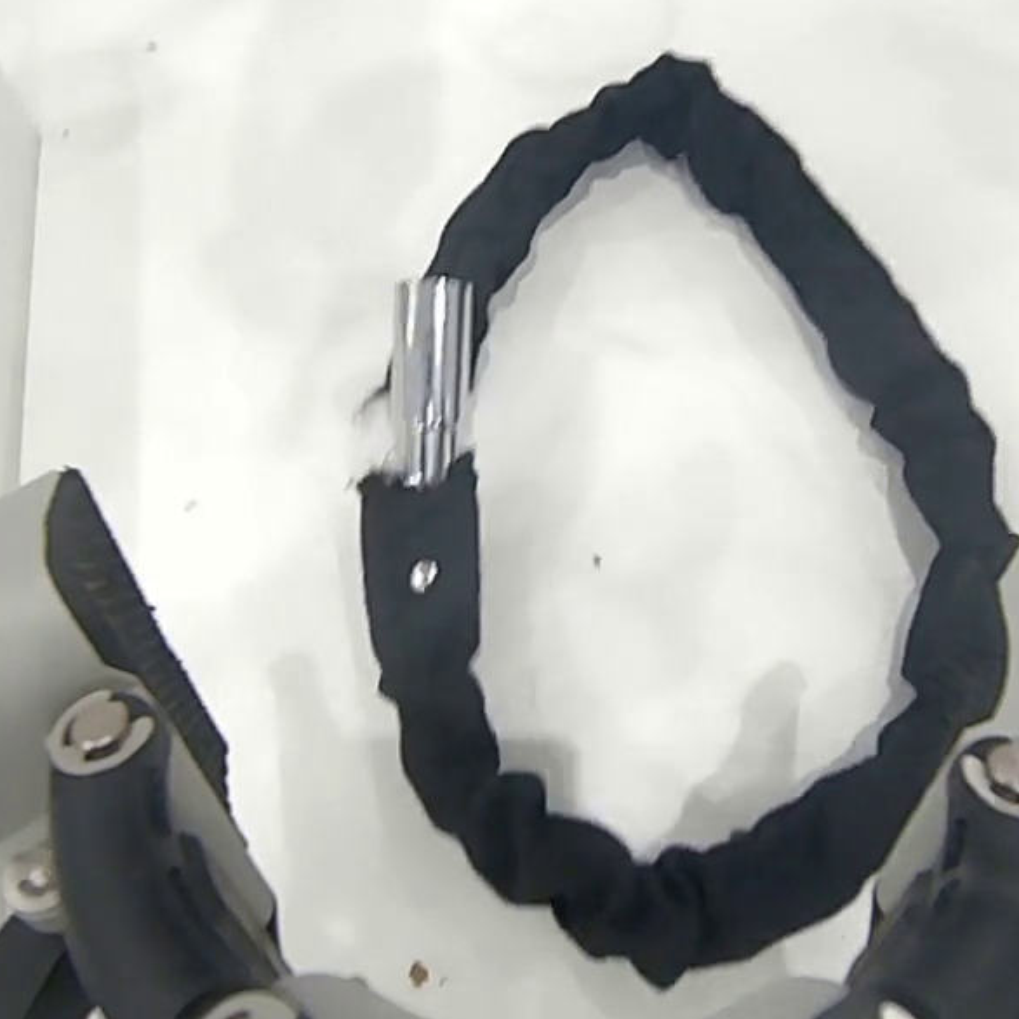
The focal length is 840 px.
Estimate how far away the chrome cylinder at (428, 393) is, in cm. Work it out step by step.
Real size ~ 5.0 cm
Edges: (425, 486), (434, 277)
Apparent size = sqrt((434 - 425)**2 + (486 - 277)**2) = 209 px
Distance = focal length * real size / apparent size = 840 * 5.0 / 209 = 20.1 cm
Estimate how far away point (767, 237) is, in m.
0.245
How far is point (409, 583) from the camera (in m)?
0.203
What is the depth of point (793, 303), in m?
0.250
